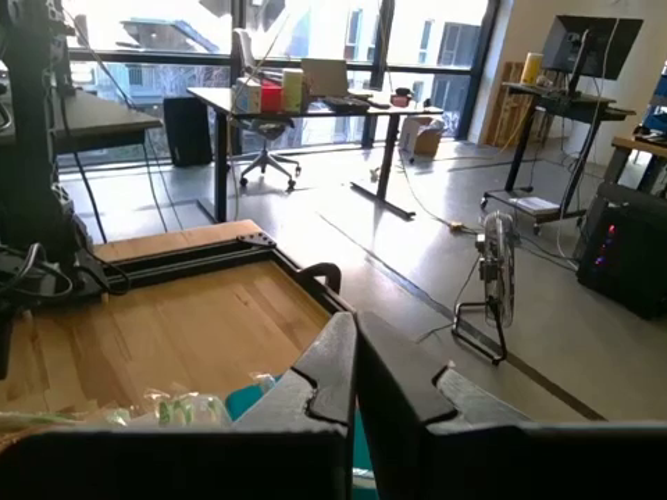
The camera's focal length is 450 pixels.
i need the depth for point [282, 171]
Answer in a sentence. The camera sees point [282, 171] at a depth of 382.4 cm.
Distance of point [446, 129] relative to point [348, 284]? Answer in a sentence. distance from point [348, 284] to point [446, 129] is roughly 360.8 cm
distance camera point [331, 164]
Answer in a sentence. From the lens, point [331, 164] is about 439.2 cm away.
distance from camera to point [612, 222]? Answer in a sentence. Point [612, 222] is at a depth of 264.5 cm.
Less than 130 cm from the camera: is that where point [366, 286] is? No.
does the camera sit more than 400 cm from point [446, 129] Yes.
